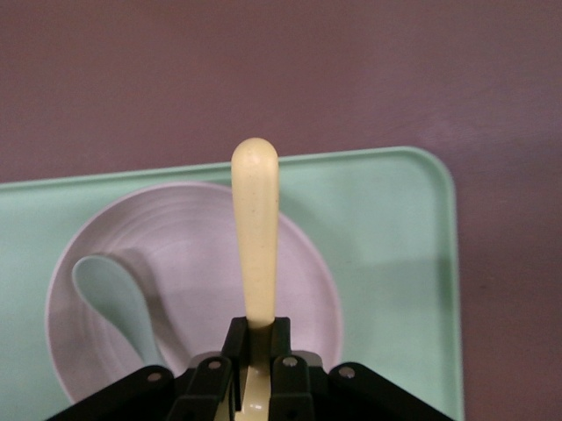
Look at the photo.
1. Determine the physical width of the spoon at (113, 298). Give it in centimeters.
2.8 cm.
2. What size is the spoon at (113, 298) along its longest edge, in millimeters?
74 mm.
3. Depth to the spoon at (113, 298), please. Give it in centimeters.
22.8 cm.
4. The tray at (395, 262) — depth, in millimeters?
238 mm.
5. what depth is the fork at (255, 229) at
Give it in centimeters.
12.7 cm.
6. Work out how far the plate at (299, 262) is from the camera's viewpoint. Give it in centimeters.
23.9 cm.
